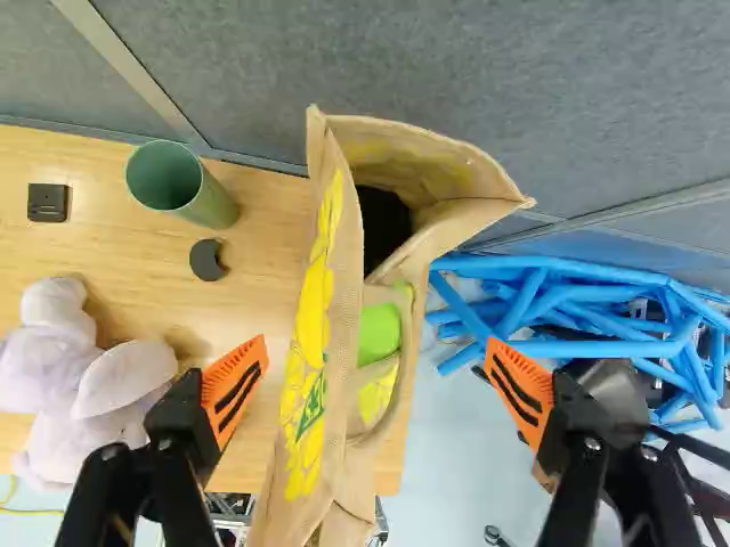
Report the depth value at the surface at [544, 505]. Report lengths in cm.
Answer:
I'd estimate 139.6 cm.
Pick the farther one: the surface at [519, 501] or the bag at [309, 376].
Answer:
The surface at [519, 501].
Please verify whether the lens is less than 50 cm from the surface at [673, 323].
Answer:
No
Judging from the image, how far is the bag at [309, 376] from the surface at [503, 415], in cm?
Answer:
Somewhere around 132.6 cm.
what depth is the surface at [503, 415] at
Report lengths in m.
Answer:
I'd say 1.355 m.
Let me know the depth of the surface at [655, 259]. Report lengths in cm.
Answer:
Roughly 96.4 cm.
